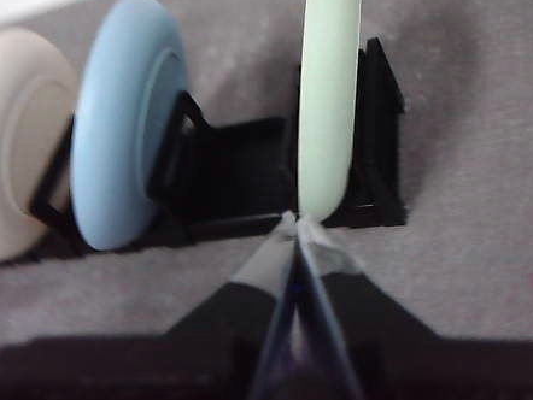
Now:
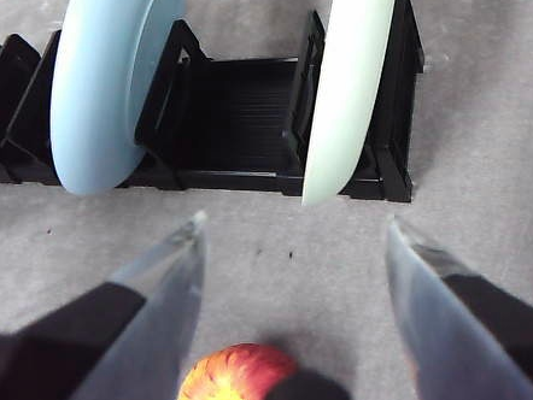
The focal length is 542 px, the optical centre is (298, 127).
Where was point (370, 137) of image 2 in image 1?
[355, 155]
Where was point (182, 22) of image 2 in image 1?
[186, 92]
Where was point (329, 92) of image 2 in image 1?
[307, 97]
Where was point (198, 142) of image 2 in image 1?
[205, 200]
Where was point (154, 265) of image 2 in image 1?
on the gripper
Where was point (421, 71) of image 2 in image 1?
[402, 111]
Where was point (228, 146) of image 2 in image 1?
[233, 200]
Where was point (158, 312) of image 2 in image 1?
on the gripper
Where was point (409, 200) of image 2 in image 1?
[403, 223]
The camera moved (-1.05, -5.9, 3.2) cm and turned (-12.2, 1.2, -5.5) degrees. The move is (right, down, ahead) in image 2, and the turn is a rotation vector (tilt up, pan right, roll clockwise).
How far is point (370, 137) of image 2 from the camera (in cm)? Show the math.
Match in image 1: (355, 155)
Lens distortion: small
With the camera's turn undone = (355, 155) rotated by (12.2, -1.2, 5.5) degrees = (347, 44)
Disparity in y = 44 - 137 = -93 px
Pixels from centre = 44 - 127 = -83 px
Depth = (focal length * move down - pixels from centre * move ahead) / disparity = (542 * (-5.9) - (-83) * 3.2) / (-93) = (-3197.8 - (-265.6)) / (-93) = -2932.2 / (-93) = 31.5 cm
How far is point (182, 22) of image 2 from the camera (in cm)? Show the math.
Match in image 1: (186, 92)
Lens distortion: small
With the camera's turn undone = (186, 92) rotated by (12.2, -1.2, 5.5) degrees = (179, -39)
Disparity in y = -39 - 22 = -61 px
Pixels from centre = -39 - 127 = -166 px
Depth = (focal length * move down - pixels from centre * move ahead) / disparity = (542 * (-5.9) - (-166) * 3.2) / (-61) = (-3197.8 - (-531.2)) / (-61) = -2666.6 / (-61) = 43.7 cm
